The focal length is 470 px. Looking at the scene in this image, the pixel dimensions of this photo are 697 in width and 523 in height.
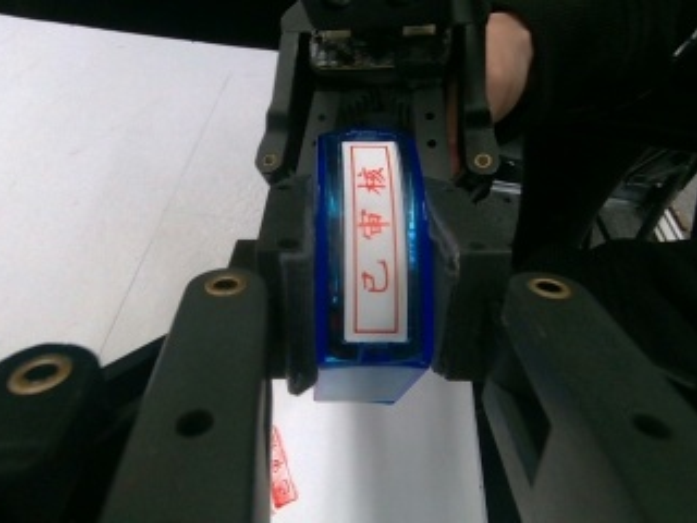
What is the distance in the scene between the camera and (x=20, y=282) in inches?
10.42

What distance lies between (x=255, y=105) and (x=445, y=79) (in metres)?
0.277

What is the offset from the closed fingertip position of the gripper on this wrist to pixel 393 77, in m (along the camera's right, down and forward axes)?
(0.015, -0.059, 0.055)

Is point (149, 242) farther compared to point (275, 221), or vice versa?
point (149, 242)

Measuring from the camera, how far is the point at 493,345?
8.6 centimetres

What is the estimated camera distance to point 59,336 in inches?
9.68

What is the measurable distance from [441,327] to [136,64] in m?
0.448

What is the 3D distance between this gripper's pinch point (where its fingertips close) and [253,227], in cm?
21.8

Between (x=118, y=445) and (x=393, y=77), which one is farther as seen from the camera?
(x=393, y=77)

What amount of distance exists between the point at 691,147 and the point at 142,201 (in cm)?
38.8

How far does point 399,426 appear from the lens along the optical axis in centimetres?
23.8

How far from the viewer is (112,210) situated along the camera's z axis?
0.310m

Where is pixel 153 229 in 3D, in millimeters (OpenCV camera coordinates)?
(-128, -21, 303)

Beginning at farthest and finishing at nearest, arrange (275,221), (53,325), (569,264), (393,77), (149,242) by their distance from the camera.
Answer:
1. (569,264)
2. (149,242)
3. (53,325)
4. (393,77)
5. (275,221)

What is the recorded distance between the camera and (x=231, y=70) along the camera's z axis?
0.441m

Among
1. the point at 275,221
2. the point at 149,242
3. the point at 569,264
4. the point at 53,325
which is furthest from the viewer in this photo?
the point at 569,264

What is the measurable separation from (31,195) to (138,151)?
0.260 feet

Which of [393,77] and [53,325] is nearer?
[393,77]

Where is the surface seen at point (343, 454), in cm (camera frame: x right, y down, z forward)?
(-0.3, 9.2, 22.5)

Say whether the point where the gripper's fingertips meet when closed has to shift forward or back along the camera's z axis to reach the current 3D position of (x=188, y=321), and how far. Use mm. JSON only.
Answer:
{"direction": "back", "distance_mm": 39}

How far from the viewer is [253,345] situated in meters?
0.065

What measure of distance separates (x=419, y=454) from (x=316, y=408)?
0.054 meters

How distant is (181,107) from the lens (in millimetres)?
395

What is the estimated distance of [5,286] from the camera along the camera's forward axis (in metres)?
0.261

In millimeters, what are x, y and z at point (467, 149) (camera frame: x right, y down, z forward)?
(38, -36, 154)

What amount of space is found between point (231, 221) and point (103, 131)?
14.4 cm

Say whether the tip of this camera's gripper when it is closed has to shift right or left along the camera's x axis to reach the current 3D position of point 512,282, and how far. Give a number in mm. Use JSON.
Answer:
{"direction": "right", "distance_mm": 28}
